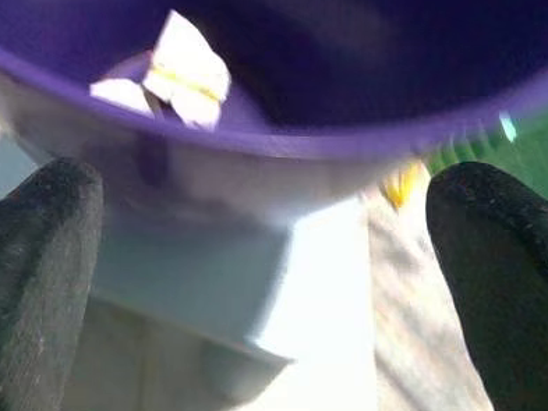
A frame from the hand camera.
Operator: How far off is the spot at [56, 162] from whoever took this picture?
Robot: 10.1 cm
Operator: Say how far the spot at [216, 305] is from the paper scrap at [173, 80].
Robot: 17.5 cm
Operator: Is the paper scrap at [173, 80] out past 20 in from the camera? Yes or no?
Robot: no
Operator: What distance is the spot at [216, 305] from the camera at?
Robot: 42.3 cm
